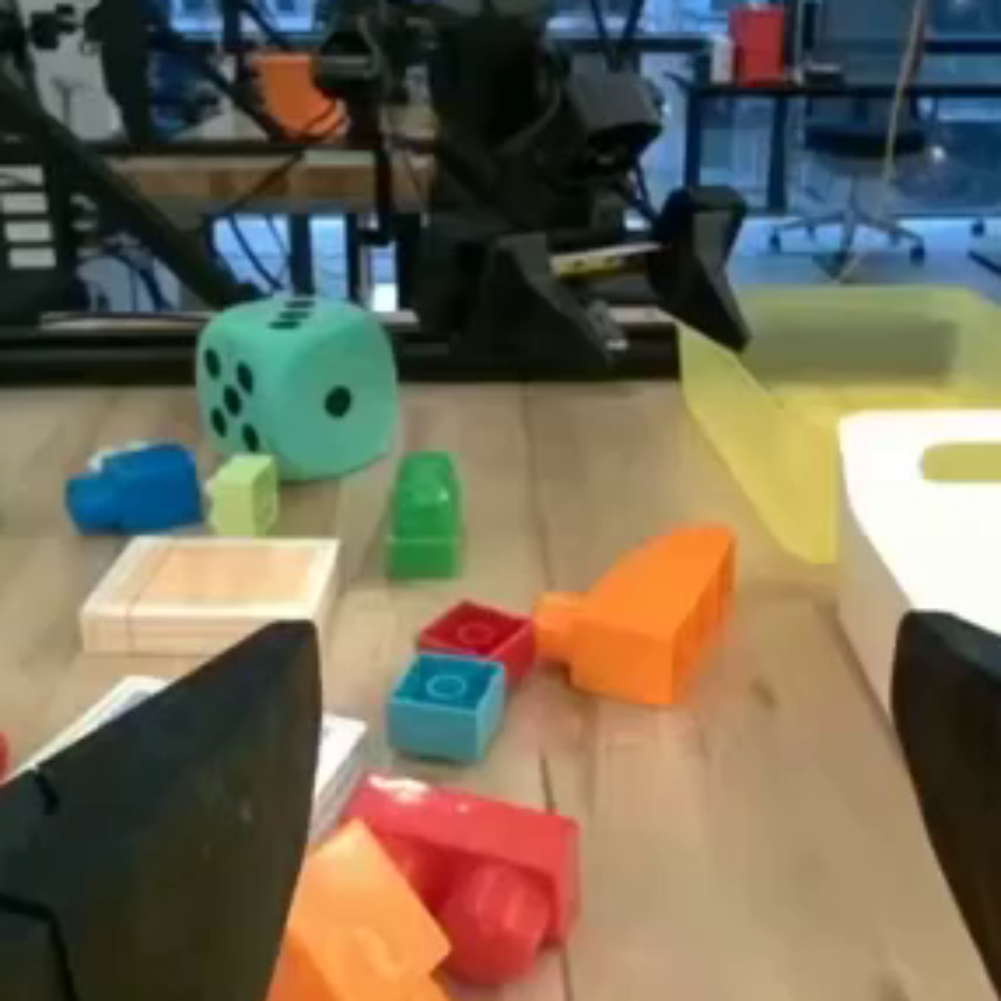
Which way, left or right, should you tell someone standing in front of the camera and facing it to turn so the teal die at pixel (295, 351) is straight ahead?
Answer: Right
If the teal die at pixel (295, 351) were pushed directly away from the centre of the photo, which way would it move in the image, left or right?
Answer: Left
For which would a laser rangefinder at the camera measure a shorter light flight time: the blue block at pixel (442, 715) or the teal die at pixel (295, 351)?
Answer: The blue block
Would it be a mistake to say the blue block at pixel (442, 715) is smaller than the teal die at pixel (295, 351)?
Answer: No
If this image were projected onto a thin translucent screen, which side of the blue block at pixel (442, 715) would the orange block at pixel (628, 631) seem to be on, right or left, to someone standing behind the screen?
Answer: Left
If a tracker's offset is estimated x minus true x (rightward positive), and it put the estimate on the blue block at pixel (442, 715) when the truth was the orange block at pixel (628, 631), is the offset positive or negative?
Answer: Negative
